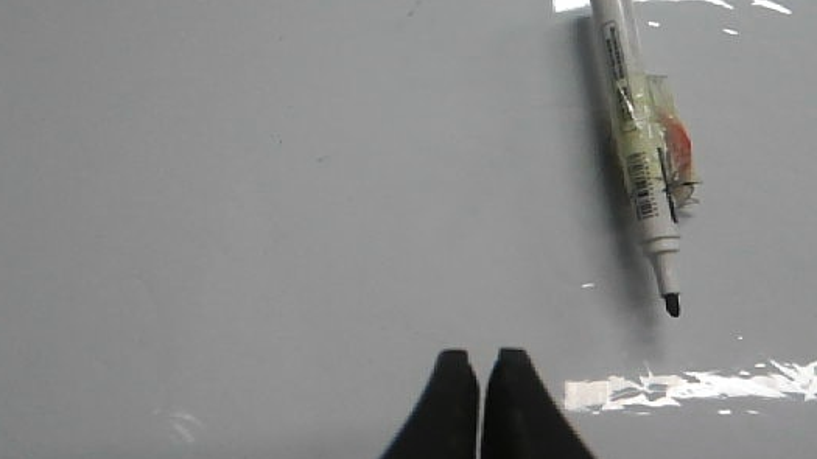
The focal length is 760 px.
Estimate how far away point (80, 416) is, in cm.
27.3
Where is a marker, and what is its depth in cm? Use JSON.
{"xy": [638, 133], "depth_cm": 27.8}
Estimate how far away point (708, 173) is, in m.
0.296
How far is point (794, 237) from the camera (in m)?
0.285
